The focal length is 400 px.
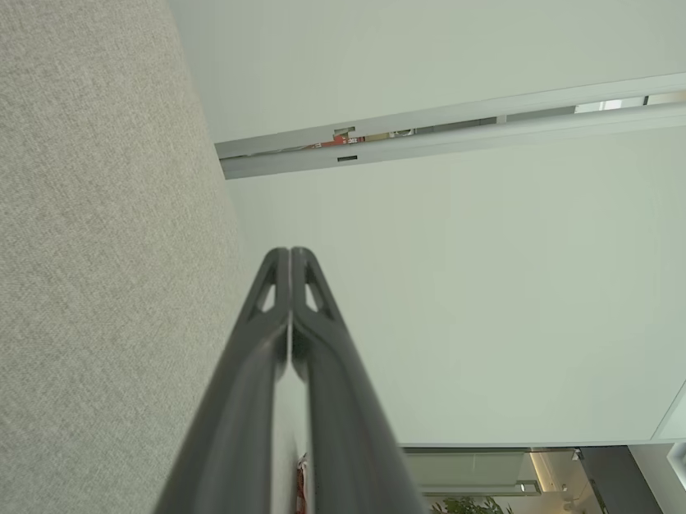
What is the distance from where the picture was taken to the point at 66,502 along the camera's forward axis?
16.1 centimetres

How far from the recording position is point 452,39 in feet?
1.97

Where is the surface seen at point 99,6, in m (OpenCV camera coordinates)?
(-0.140, -0.146, 0.203)

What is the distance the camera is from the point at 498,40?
23.84 inches

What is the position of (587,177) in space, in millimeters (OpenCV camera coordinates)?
(415, -137, 739)

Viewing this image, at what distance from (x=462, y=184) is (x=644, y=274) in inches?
17.12

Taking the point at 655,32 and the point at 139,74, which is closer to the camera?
the point at 139,74

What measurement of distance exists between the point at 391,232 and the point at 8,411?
2.318 ft

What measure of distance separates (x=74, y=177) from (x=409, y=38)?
22.03 inches

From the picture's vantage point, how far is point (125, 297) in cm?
20.9

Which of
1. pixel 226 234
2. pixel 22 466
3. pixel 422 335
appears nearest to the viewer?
pixel 22 466

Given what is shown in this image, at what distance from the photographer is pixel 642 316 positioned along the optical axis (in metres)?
0.94

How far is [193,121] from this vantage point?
33.0 cm

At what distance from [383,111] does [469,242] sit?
31.2cm

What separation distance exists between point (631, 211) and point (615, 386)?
508 millimetres

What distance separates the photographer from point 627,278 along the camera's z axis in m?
0.87

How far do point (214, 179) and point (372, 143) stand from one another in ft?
1.28

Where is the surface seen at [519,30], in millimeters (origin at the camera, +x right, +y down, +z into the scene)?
(255, -328, 598)

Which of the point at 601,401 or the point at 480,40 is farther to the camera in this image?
the point at 601,401

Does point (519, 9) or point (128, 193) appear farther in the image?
point (519, 9)

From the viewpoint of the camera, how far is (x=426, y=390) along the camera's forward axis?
3.497 ft

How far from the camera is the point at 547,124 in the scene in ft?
2.24

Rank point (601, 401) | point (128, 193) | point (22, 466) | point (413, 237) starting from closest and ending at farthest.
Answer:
point (22, 466)
point (128, 193)
point (413, 237)
point (601, 401)
